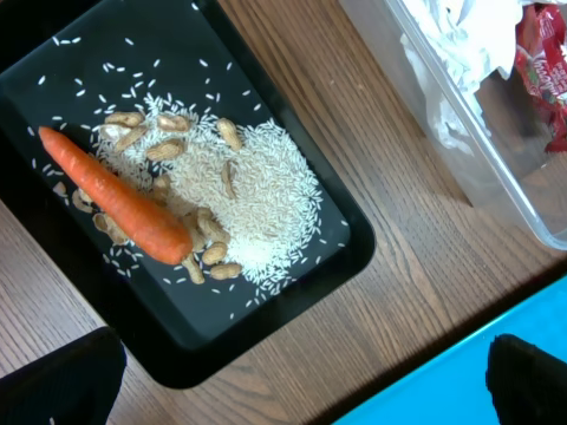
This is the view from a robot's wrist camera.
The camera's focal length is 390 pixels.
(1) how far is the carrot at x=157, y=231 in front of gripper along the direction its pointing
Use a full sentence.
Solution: Projected onto the approach axis, the distance from the fingertips to the carrot comes to 15.9 centimetres.
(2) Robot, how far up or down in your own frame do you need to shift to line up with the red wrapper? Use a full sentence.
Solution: The up/down move of the end effector in its own frame that lines it up with the red wrapper is 4.9 centimetres up.
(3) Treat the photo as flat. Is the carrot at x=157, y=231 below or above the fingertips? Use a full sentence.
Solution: In the photo, the carrot at x=157, y=231 is above the fingertips.
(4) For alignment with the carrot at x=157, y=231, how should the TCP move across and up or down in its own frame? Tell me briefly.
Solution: You'd move 10.2 centimetres left and 5.4 centimetres down.
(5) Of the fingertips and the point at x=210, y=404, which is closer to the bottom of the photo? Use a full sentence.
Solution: The point at x=210, y=404 is nearer the bottom of the photo than the fingertips.
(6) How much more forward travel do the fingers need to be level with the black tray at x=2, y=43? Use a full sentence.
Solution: The approach-axis offset between the TCP and the black tray at x=2, y=43 is 20.8 centimetres.
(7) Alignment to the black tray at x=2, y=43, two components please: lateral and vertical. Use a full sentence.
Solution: Pointing the fingers straight at the black tray at x=2, y=43 calls for a shift of 20.4 centimetres left and 6.3 centimetres up.
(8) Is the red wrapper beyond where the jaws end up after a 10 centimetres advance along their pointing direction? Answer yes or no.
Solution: Yes.
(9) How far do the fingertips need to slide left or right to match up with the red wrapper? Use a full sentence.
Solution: The left/right gap between the gripper fingers and the red wrapper measures 16.0 centimetres right.
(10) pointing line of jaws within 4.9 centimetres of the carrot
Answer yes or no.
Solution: No.
